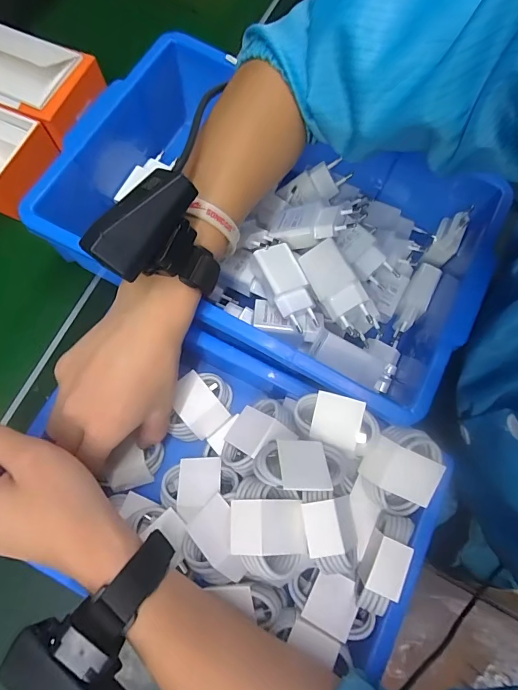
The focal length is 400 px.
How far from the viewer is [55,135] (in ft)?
1.417

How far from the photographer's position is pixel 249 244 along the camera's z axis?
358 millimetres

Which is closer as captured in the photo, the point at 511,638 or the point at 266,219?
the point at 266,219

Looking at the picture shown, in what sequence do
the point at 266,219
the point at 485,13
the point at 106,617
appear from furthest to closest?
the point at 266,219, the point at 106,617, the point at 485,13

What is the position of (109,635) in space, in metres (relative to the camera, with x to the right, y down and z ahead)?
(-0.084, 0.164, 0.224)

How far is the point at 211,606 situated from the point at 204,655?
0.029m

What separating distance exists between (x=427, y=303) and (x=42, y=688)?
39.4cm

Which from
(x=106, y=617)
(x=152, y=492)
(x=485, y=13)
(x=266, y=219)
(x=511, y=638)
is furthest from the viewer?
(x=511, y=638)

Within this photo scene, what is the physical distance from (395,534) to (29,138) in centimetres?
51.0

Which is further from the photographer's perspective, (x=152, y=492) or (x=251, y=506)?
(x=152, y=492)

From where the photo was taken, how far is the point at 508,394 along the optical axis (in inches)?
10.79

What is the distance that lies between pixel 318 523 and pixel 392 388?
0.145 metres

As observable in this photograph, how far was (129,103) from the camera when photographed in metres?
0.391

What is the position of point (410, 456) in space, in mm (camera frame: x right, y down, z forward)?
(112, 82, 293)

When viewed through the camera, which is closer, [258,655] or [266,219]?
[258,655]

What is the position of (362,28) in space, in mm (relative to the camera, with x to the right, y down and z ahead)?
(60, -185, 233)

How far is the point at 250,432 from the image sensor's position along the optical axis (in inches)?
12.68

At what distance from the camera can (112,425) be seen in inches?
10.44

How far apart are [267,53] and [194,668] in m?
0.383

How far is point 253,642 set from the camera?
0.244m

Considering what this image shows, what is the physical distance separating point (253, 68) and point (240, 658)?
37.5 cm

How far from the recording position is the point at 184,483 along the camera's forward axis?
12.73 inches

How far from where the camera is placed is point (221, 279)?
0.382 metres
